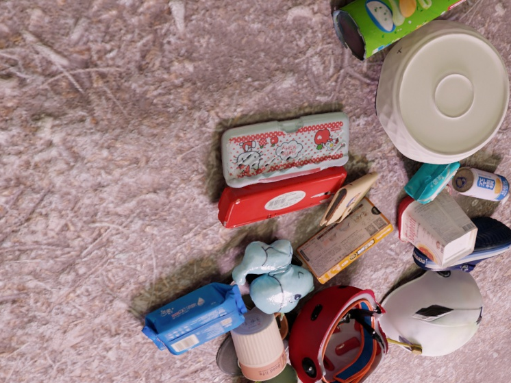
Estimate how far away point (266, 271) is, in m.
1.036
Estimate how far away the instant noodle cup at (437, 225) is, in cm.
116.0
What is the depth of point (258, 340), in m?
1.060
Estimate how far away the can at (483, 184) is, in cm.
121.6
